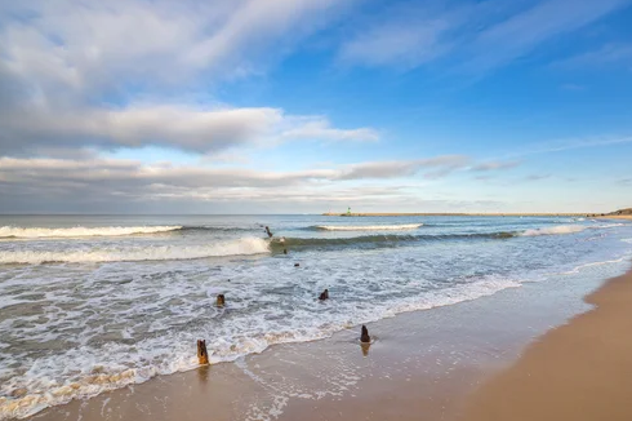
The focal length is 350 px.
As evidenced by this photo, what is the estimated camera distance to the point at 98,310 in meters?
8.68

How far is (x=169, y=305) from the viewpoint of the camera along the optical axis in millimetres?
9123

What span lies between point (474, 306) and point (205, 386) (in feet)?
20.6

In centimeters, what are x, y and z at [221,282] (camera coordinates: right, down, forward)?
(-315, 245, 1211)

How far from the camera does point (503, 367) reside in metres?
4.72

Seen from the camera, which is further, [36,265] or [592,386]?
[36,265]

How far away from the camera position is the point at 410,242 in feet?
91.7

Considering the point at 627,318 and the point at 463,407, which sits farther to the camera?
the point at 627,318

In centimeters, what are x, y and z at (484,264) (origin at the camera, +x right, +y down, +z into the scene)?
(762, 246, 1532)

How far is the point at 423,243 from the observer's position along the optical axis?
27028 millimetres

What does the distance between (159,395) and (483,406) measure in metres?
3.84

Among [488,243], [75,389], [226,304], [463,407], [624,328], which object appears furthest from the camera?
[488,243]

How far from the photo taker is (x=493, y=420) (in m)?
3.45

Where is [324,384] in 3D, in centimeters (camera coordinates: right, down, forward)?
(12, 226, 453)

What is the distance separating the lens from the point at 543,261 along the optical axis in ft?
51.1

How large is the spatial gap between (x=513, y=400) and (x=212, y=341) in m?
4.80

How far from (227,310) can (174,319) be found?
1.17 m

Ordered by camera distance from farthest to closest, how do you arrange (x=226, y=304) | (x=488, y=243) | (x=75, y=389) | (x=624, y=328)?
(x=488, y=243) → (x=226, y=304) → (x=624, y=328) → (x=75, y=389)

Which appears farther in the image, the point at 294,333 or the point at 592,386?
the point at 294,333

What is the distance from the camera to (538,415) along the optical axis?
3.46 meters

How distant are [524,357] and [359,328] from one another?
2.97 m

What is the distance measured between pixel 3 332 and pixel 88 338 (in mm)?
1902

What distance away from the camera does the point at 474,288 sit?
33.4ft
